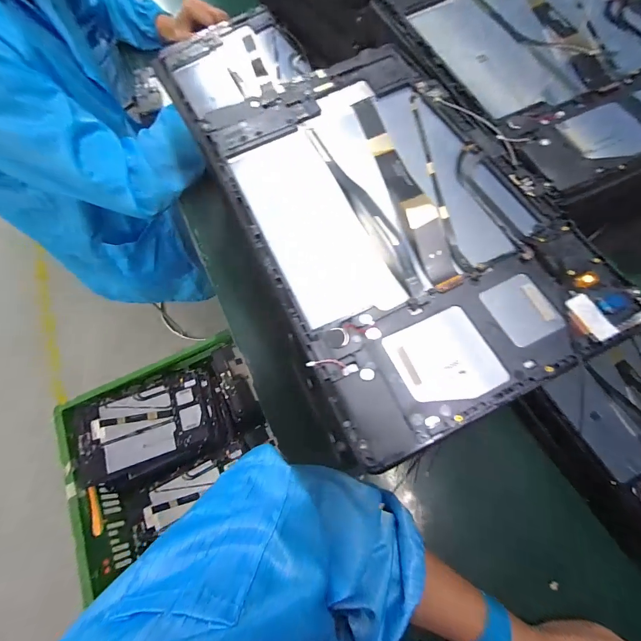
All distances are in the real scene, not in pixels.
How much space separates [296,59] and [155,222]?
49.6 cm

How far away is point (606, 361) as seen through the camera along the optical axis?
1.162 ft

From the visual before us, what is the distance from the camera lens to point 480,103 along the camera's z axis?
8.58 inches

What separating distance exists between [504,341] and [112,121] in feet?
2.458

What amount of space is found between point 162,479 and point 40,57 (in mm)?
753

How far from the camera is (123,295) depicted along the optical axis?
93.8 centimetres

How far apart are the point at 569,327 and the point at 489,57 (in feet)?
0.685

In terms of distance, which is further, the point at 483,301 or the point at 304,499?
the point at 304,499

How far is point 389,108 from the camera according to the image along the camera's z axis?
0.713ft

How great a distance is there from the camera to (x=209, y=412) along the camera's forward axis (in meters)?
0.721

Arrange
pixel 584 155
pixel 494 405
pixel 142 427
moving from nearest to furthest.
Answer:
pixel 494 405 < pixel 584 155 < pixel 142 427

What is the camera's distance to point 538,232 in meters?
0.171

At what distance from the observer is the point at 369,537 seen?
0.924 feet

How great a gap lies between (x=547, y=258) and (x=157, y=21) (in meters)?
0.934

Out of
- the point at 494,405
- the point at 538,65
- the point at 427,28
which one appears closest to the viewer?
the point at 494,405

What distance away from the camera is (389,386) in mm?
146

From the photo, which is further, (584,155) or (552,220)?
(584,155)

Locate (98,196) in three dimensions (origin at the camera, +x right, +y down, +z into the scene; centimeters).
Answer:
(-33.9, -19.0, 51.4)

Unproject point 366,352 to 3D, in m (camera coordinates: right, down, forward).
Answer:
(0.021, 0.015, 0.153)

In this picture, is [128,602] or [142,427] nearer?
[128,602]

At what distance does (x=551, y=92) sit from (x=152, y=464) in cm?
81.9

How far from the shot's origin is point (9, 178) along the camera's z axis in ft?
1.876

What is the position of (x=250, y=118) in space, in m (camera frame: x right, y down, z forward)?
(-0.045, -0.130, 0.217)
